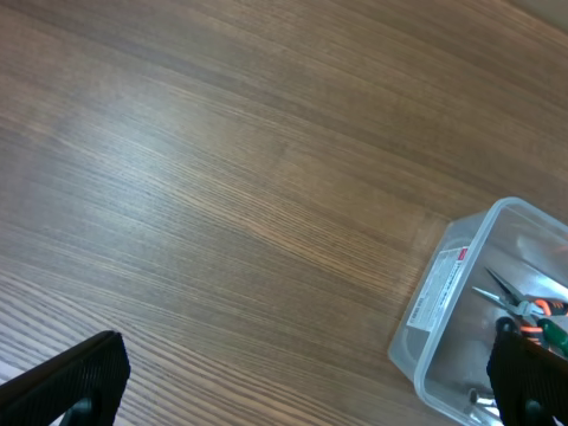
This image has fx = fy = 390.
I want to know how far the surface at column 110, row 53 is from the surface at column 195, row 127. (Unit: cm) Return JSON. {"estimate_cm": 11.3}
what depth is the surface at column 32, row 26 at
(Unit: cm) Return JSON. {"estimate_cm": 39.6}
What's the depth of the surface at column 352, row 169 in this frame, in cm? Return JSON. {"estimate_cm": 40.1}
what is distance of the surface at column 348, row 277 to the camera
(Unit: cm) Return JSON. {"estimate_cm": 38.7}
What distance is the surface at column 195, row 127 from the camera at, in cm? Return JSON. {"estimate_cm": 39.5}
